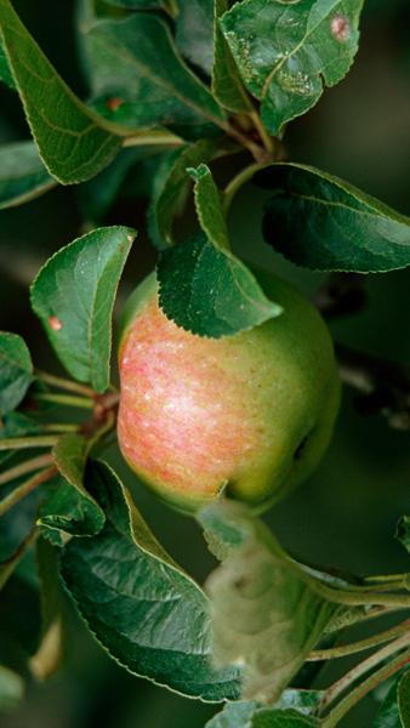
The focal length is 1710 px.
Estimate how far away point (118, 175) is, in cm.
62.4
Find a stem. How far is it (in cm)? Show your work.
Pixel: (67, 401)
Edges: (35, 396), (94, 404)
Apparent size = √((94 - 35)² + (404 - 396)²) = 60 px
Actual size ≈ 1.9 cm
Distance from the camera = focal length × actual size / apparent size = 1710 × 1.9 / 60 = 54.1 cm
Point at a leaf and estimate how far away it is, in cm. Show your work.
Pixel: (142, 598)
Edges: (89, 472), (210, 700)
Apparent size = √((210 - 89)² + (700 - 472)²) = 258 px
Actual size ≈ 7.6 cm
Distance from the camera = focal length × actual size / apparent size = 1710 × 7.6 / 258 = 50.4 cm
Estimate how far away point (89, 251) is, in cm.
49.5
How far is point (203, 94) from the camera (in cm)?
55.1
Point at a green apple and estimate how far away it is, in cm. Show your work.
Pixel: (225, 401)
Edges: (118, 417), (339, 388)
Apparent size = √((339 - 118)² + (417 - 388)²) = 223 px
Actual size ≈ 6.4 cm
Distance from the camera = focal length × actual size / apparent size = 1710 × 6.4 / 223 = 49.1 cm
